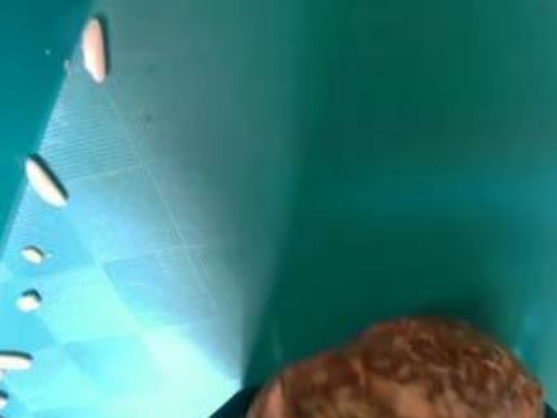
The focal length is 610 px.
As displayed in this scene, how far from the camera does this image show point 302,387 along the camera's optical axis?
74 millimetres

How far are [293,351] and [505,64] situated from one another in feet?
0.166

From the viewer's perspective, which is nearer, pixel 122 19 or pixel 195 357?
pixel 122 19

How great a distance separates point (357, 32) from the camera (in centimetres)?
6.4

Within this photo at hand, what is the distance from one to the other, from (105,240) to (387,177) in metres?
0.038

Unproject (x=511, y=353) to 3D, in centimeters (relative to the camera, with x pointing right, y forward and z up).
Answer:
(3.1, 7.8, -1.9)

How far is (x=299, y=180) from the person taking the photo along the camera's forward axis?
0.075 m

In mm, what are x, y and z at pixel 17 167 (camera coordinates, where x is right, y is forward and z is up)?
(-31, 79, 5)

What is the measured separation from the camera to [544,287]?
0.253 ft

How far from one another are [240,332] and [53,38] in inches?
1.77

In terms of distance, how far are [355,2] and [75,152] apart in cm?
3.8

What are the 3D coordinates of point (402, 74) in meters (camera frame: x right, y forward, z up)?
(0.014, 0.066, 0.015)

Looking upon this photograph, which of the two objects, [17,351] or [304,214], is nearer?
[304,214]

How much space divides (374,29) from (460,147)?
0.017 m

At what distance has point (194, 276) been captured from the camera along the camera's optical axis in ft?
0.281

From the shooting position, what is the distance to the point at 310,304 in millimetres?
85

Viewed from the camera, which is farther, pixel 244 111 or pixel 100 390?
pixel 100 390

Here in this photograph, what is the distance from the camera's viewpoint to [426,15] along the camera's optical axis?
0.062 meters

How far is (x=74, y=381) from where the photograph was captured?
0.329 feet

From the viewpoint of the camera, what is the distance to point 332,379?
0.242 ft
